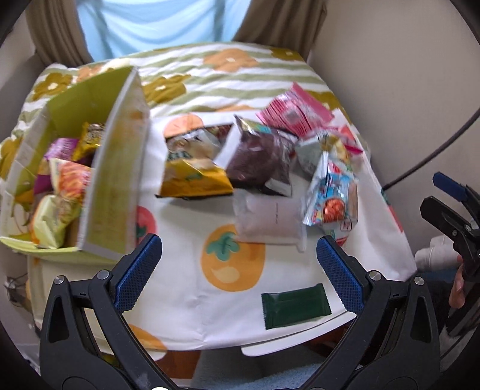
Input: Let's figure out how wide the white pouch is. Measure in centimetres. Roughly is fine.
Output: About 7 centimetres.
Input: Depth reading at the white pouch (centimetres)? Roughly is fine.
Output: About 24 centimetres.
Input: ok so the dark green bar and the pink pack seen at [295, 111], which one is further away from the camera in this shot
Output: The pink pack.
